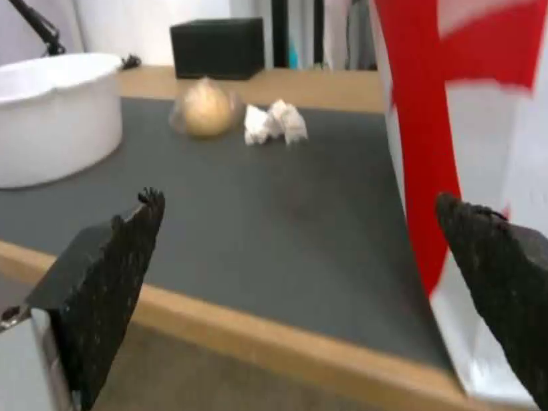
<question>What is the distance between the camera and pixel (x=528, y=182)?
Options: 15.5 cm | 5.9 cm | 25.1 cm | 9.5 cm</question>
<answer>15.5 cm</answer>
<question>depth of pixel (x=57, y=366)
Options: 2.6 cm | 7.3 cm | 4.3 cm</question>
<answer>7.3 cm</answer>
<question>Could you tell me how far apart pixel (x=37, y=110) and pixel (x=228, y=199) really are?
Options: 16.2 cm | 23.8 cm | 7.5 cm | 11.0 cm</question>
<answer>23.8 cm</answer>
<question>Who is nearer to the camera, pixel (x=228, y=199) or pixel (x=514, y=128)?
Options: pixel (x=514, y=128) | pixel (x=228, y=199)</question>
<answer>pixel (x=514, y=128)</answer>
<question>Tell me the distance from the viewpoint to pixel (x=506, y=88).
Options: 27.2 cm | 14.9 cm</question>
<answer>14.9 cm</answer>
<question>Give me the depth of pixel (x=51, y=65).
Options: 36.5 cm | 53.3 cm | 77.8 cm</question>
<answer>53.3 cm</answer>
